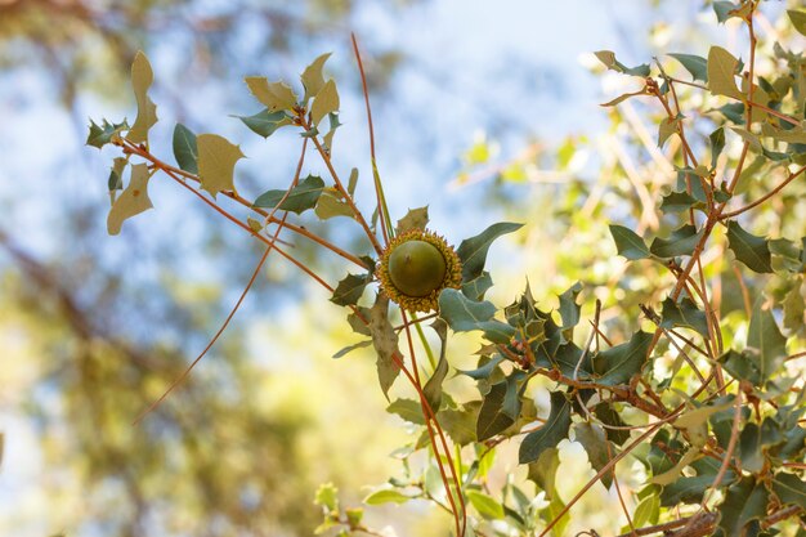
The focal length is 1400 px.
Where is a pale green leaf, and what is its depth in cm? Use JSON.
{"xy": [130, 198], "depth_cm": 40.0}
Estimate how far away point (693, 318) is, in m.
0.392
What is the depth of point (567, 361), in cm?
38.9
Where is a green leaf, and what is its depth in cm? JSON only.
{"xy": [384, 343], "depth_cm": 39.2}
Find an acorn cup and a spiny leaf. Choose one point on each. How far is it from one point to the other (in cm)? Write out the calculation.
Acorn cup: at (419, 269), depth ≈ 39.7 cm
Spiny leaf: at (142, 98), depth ≈ 40.4 cm
Difference across the image ≈ 9.4 cm
Depth difference = 40.4 - 39.7 = 0.7 cm
Distance = sqrt(difference across the image^2 + depth difference^2) = sqrt(9.4^2 + 0.7^2) = 9.4 cm
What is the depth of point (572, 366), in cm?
38.8
